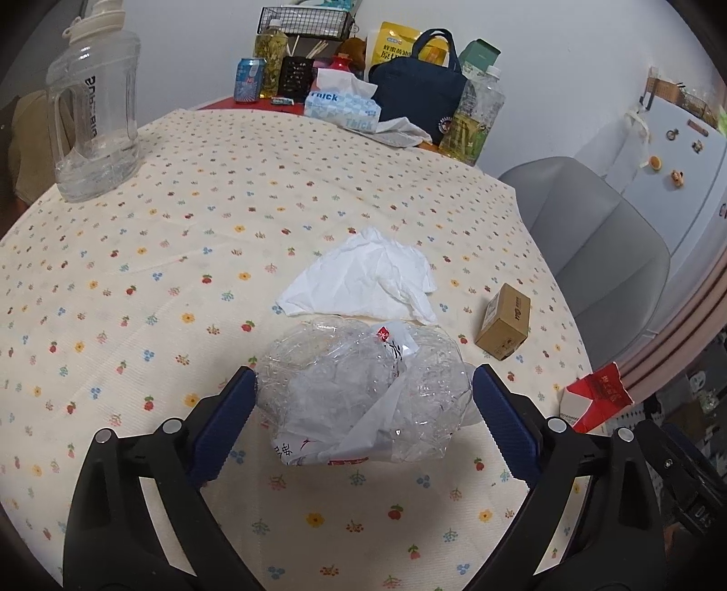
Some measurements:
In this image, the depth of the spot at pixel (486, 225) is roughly 33.1 cm.
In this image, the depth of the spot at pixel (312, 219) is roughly 23.3 cm.
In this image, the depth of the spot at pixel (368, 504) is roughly 10.1 cm.
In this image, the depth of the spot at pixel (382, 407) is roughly 10.1 cm.
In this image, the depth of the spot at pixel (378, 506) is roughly 10.1 cm.
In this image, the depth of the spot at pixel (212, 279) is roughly 16.2 cm.
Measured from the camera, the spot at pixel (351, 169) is 32.9 cm away.
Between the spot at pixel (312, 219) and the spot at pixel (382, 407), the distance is 17.6 cm.
